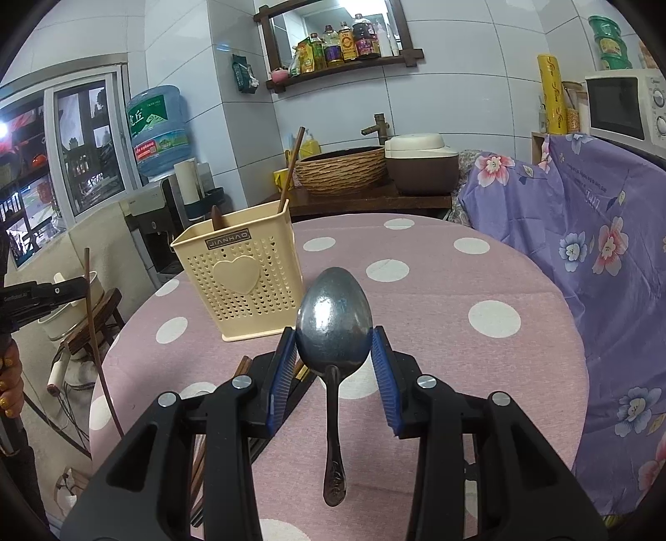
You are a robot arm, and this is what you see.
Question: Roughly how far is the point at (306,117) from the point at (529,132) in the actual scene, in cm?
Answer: 111.0

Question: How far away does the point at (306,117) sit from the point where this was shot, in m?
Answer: 1.125

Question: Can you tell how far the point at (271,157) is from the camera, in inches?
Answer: 45.6

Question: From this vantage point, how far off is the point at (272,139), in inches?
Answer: 45.5

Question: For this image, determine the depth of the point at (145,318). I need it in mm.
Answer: 412

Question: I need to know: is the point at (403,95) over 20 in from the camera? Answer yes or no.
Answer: yes

